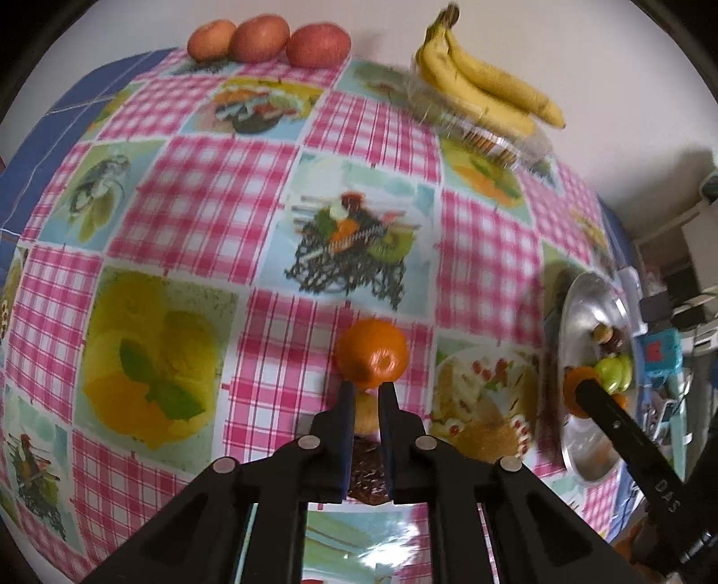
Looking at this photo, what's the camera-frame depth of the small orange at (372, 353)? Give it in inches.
Approx. 5.5 inches.
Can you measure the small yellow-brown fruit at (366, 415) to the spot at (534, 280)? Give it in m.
Approx. 0.207 meters.
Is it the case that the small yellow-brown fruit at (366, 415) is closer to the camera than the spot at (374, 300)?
Yes.
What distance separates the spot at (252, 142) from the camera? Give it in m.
Approx. 0.182 meters.
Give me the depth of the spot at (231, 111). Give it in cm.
Approx. 18.4 centimeters.
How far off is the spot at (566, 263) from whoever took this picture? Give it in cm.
Approx. 25.2 centimeters.
